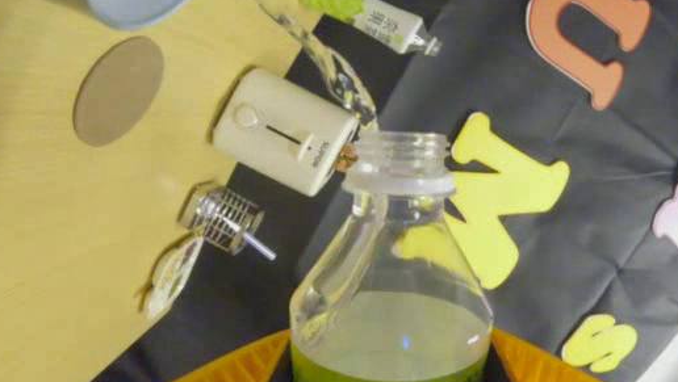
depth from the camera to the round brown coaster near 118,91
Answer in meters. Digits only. 0.316
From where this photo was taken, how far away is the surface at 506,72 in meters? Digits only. 0.759
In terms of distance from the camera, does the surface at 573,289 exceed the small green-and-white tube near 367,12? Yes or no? yes
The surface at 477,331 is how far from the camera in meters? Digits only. 0.110
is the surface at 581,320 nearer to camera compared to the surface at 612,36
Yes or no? no
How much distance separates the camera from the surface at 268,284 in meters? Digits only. 0.889
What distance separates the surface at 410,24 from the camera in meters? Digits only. 0.499
